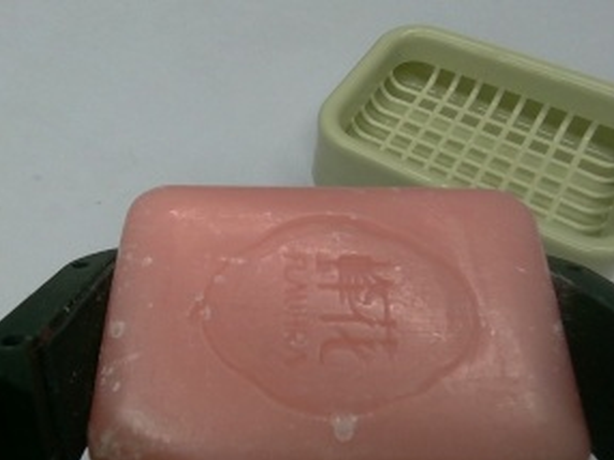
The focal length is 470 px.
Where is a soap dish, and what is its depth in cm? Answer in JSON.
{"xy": [454, 112], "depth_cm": 20.4}
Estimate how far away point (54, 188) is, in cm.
21.6
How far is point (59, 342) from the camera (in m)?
0.07
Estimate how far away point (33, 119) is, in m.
0.24
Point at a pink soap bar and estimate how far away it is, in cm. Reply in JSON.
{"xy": [335, 355], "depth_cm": 6.9}
